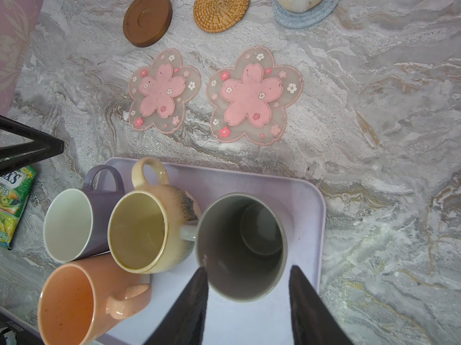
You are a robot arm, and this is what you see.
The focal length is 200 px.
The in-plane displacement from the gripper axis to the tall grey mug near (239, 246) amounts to 7 millimeters to the left and 114 millimeters down.
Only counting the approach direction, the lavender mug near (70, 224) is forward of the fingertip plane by 153 millimeters.
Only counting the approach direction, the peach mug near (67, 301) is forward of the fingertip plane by 87 millimeters.
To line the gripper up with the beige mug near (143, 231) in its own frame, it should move 137 millimeters to the left and 109 millimeters down.
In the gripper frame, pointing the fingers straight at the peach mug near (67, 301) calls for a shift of 219 millimeters to the left and 163 millimeters down.
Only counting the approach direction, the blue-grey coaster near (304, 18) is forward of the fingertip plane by 298 millimeters.
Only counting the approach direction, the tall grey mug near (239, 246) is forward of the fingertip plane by 121 millimeters.
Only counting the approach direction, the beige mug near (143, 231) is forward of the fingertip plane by 141 millimeters.
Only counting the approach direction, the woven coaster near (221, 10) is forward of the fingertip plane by 362 millimeters.
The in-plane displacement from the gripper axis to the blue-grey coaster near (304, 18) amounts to 92 millimeters to the right and 138 millimeters up.
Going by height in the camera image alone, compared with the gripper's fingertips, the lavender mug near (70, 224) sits higher.
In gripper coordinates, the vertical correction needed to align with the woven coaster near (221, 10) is 157 millimeters up.
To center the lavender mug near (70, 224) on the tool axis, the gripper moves 244 millimeters to the left and 108 millimeters down.
